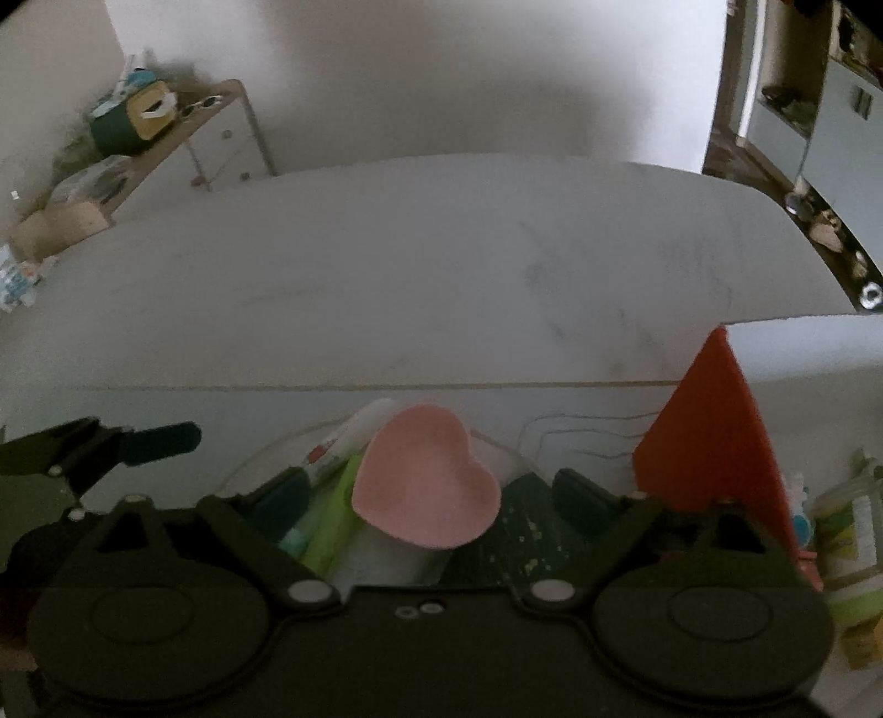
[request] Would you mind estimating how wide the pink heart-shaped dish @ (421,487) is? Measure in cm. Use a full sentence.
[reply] The span of the pink heart-shaped dish @ (421,487) from edge to edge is 6.7 cm.
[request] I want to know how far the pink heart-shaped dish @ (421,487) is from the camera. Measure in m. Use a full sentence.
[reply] In camera coordinates, the pink heart-shaped dish @ (421,487) has a depth of 0.178 m.
